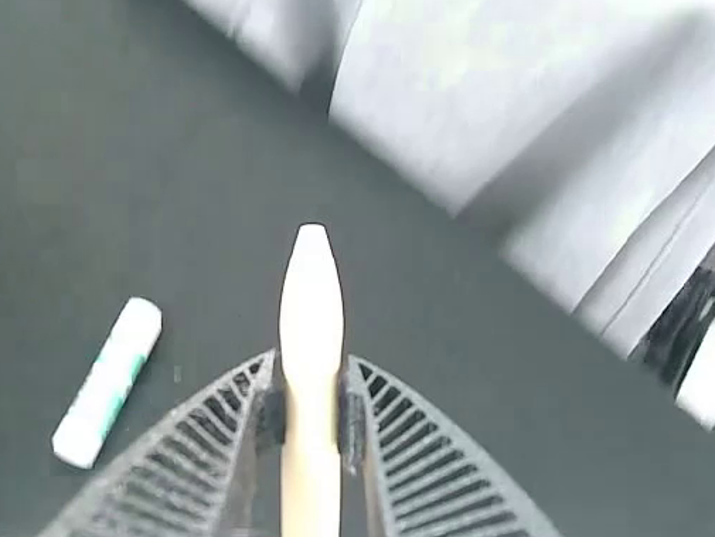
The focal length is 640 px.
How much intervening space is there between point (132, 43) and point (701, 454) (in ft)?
1.583

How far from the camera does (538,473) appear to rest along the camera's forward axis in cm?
38.9

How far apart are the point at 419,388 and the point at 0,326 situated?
0.242m

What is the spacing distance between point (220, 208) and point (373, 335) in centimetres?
12.9

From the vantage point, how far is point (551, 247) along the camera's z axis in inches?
18.79

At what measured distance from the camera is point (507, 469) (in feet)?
1.263

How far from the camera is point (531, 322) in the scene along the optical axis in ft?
1.444

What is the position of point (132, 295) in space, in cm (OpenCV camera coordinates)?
(-13.3, 1.6, 37.7)

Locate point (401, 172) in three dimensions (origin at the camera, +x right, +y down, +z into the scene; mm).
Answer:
(32, -71, 472)

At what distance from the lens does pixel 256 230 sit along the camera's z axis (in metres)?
0.418

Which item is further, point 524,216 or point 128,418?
point 524,216

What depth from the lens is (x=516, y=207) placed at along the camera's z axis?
0.475 meters

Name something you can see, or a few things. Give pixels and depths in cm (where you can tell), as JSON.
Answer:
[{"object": "cream pen", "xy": [310, 359]}, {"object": "glue stick", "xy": [109, 381], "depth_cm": 34.0}]

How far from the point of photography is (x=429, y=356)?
1.337ft

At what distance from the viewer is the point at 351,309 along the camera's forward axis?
0.409m

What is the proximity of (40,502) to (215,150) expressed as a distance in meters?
0.238
